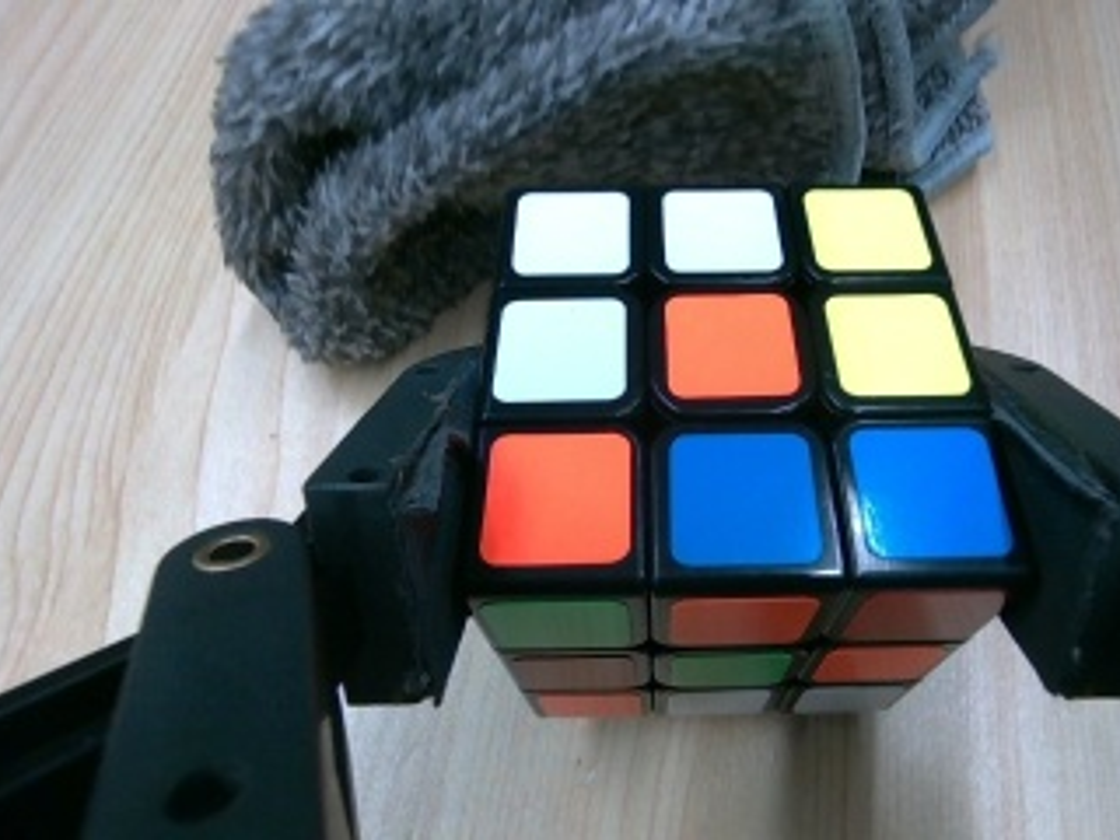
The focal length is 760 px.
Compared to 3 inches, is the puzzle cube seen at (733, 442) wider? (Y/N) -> N
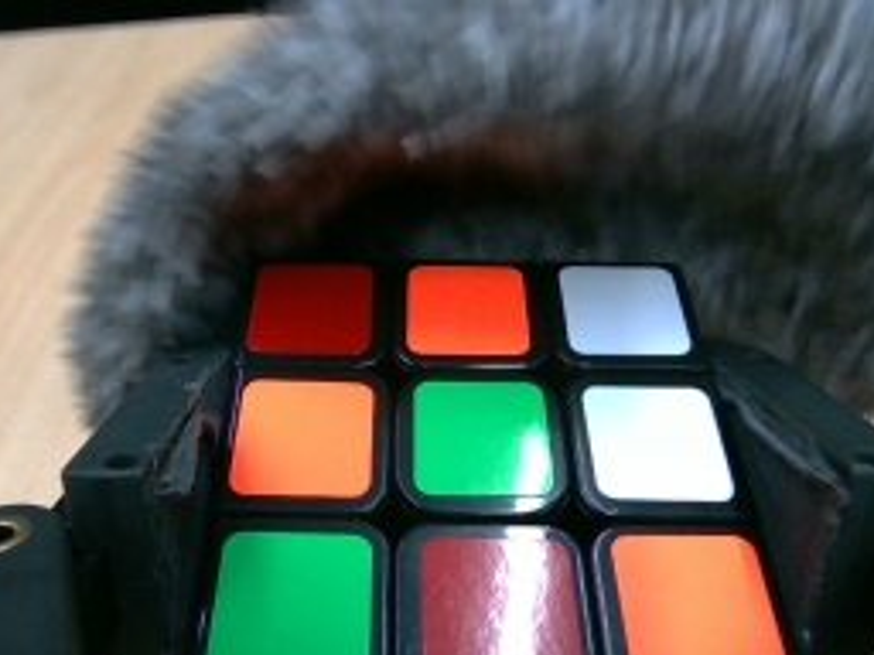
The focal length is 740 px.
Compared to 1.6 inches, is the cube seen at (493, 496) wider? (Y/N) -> N
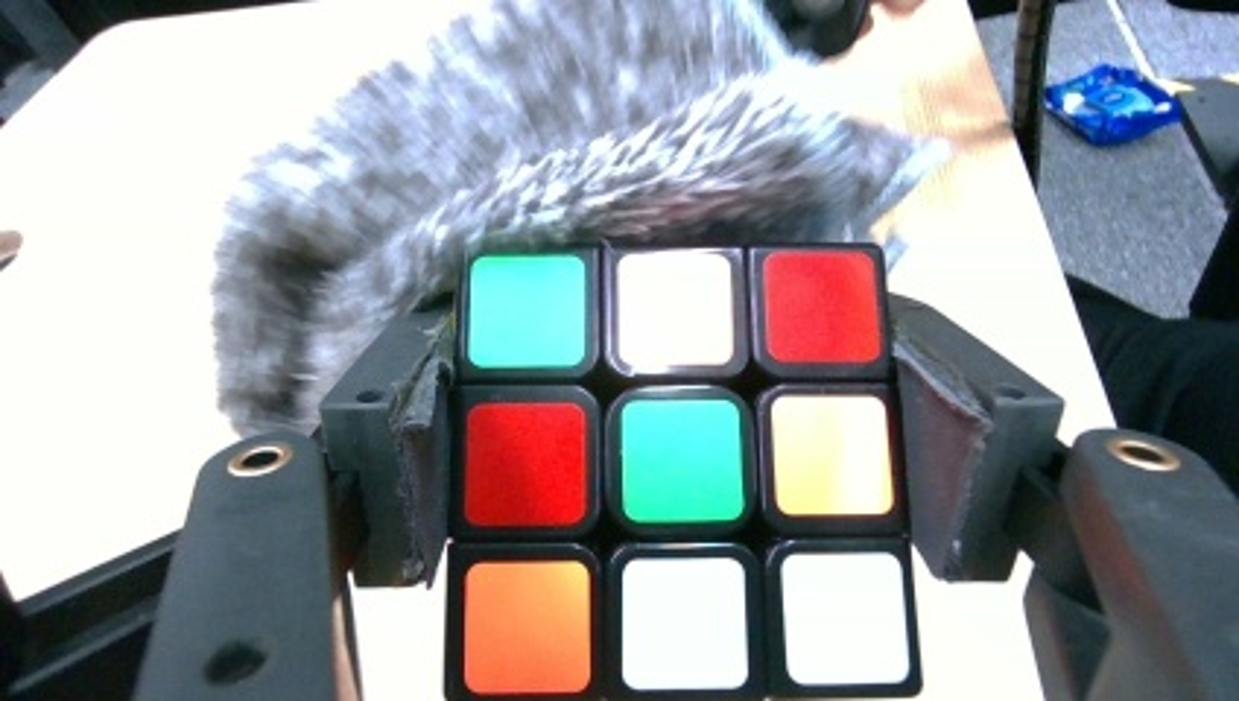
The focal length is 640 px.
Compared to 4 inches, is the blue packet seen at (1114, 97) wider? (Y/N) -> Y
